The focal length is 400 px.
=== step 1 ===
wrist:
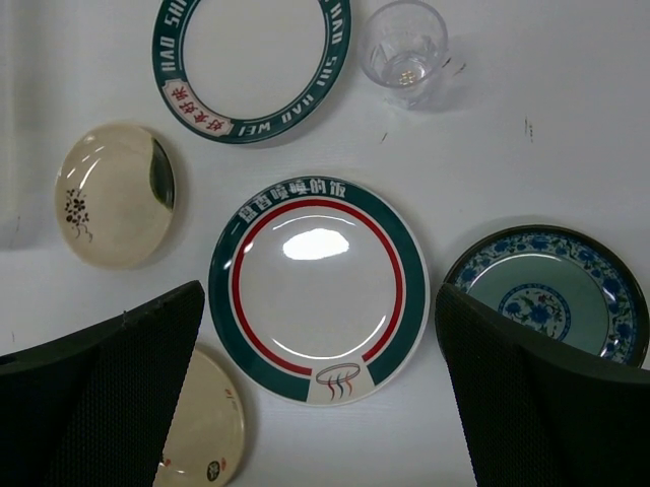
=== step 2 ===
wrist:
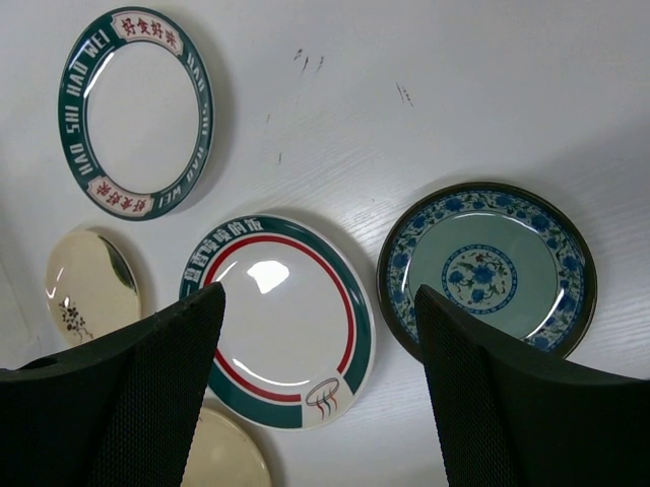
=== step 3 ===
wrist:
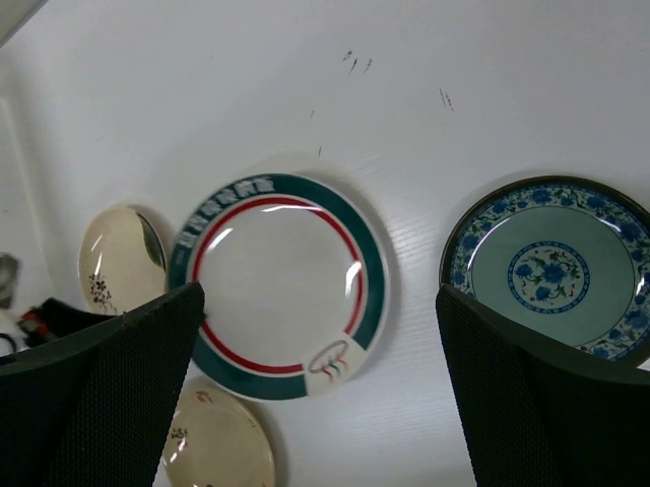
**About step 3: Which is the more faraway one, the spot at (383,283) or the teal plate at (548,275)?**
the spot at (383,283)

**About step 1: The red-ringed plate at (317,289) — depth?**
36.0 cm

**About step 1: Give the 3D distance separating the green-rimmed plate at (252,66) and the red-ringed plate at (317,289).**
22.1 cm

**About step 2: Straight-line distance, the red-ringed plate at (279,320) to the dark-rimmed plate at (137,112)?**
25.2 cm

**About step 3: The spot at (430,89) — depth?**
32.3 cm

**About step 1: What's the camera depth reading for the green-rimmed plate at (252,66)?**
38.0 cm

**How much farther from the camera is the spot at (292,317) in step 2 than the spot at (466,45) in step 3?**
5.2 cm

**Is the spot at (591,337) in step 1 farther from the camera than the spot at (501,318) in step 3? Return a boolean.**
true

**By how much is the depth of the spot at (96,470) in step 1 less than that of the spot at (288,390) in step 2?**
28.5 cm

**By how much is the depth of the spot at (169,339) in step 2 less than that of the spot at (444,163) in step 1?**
23.6 cm

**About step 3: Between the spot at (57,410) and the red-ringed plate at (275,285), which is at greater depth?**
the red-ringed plate at (275,285)

